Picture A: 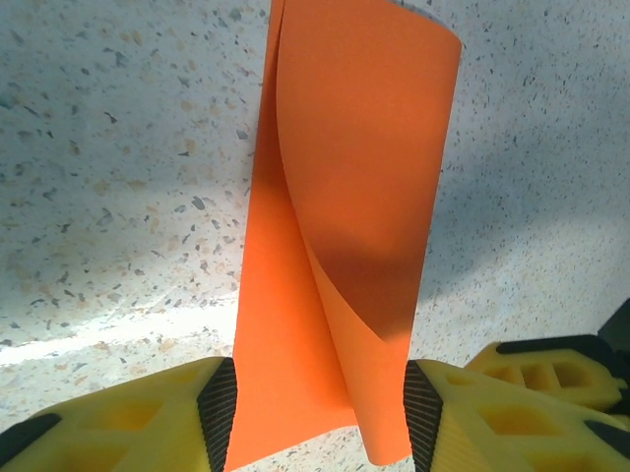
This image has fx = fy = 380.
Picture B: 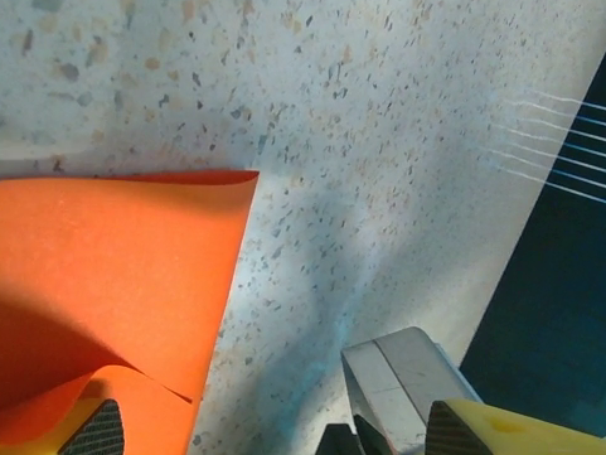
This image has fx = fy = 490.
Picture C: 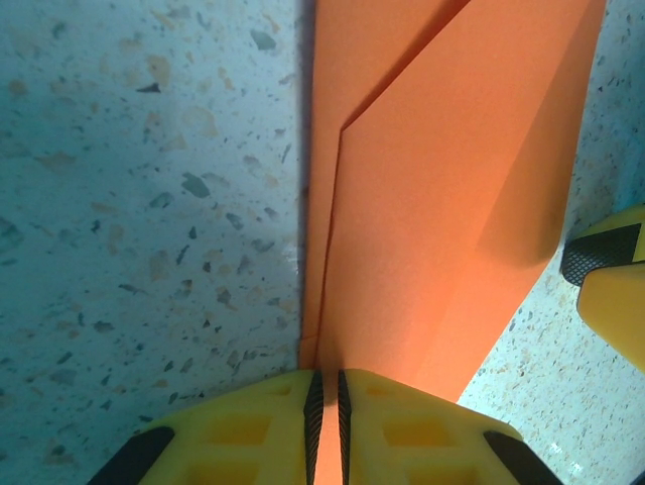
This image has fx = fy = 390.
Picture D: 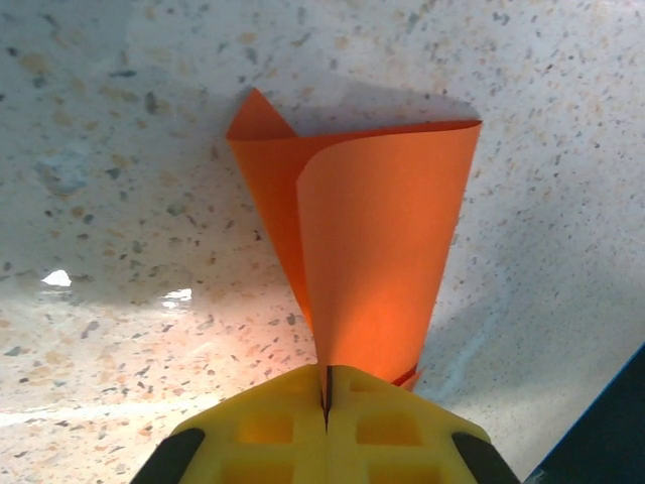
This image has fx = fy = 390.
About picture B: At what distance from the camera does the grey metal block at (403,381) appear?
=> The estimated depth of the grey metal block at (403,381) from the camera is 12 cm.
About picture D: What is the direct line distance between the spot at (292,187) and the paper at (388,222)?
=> A string stretched from the spot at (292,187) to the paper at (388,222) would measure 3 cm.
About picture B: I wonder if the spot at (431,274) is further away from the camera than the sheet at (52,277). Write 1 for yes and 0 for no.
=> 1
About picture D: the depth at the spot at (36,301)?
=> By my estimate, the spot at (36,301) is 8 cm from the camera.
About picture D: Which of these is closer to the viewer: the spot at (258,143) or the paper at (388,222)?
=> Depth-wise, of the spot at (258,143) and the paper at (388,222), the nearer is the spot at (258,143).
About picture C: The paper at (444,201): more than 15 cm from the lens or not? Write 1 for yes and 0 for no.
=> 0
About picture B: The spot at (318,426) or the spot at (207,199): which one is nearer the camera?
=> In the comparison between the spot at (318,426) and the spot at (207,199), the closer to the camera is the spot at (207,199).
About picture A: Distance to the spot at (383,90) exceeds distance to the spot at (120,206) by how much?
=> Compared with the spot at (120,206), the spot at (383,90) is farther from the lens by 4 cm.
